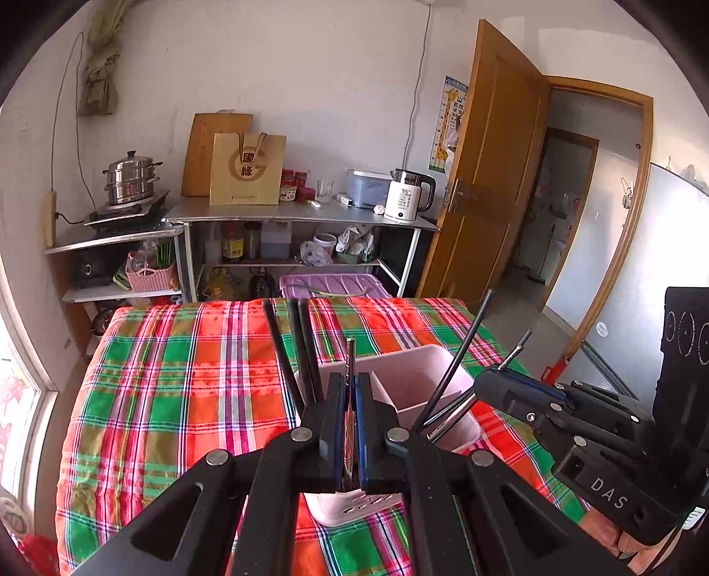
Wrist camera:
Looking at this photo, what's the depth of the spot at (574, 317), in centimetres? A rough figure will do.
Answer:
208 centimetres
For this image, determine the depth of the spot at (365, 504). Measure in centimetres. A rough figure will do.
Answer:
20 centimetres
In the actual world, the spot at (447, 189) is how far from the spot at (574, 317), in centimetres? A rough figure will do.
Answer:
212 centimetres
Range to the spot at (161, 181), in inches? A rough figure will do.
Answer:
40 inches
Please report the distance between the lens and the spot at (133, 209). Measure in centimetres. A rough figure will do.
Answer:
73 centimetres
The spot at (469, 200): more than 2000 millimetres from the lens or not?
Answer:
no
